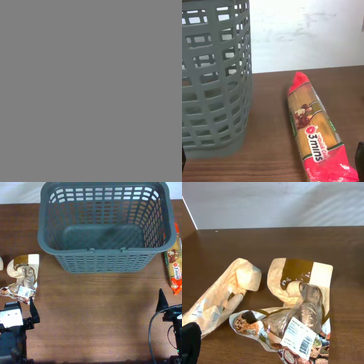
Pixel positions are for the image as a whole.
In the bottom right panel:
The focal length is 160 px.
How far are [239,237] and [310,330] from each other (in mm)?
463

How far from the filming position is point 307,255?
44.5cm

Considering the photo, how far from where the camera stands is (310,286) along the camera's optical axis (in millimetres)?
293

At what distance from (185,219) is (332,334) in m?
0.688

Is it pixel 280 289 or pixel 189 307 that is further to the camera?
pixel 189 307

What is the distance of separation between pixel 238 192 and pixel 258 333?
1.755 ft

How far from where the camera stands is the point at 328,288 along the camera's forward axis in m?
0.320

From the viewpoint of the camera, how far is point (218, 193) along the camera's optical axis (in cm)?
62.1

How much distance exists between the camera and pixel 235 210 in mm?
641

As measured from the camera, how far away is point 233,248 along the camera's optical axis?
544 millimetres

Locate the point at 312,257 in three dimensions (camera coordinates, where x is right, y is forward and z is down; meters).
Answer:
(0.106, 0.434, -0.043)

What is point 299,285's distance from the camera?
29.1 cm

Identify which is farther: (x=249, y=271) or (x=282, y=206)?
(x=282, y=206)

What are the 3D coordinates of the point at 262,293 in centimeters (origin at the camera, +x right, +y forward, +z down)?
(-2.1, 35.5, 4.4)

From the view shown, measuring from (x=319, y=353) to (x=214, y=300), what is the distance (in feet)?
0.659

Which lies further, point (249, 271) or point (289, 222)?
point (289, 222)

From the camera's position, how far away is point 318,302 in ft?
0.912
